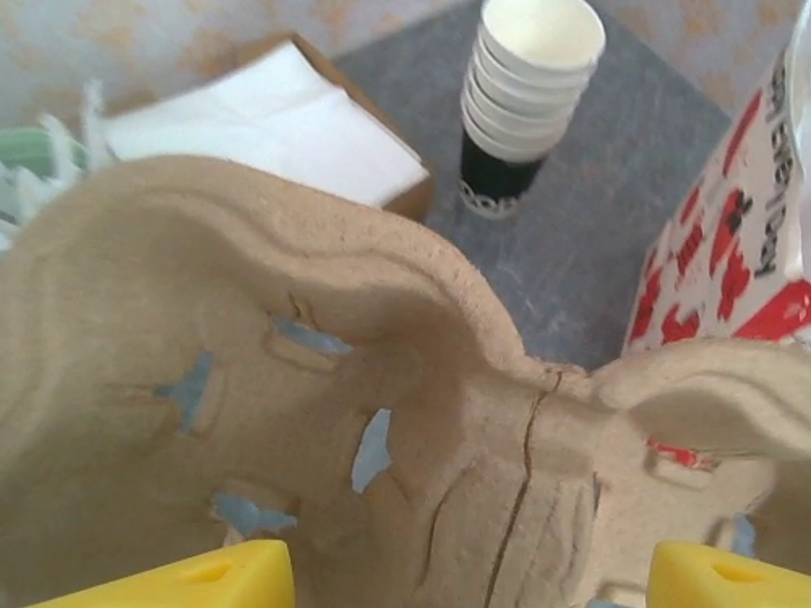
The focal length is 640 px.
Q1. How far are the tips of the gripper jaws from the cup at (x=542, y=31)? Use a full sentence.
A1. The Euclidean distance from the gripper fingertips to the cup at (x=542, y=31) is 17.3 inches.

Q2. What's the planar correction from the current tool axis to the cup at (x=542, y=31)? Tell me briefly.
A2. It's 2.0 inches to the right and 2.7 inches up.

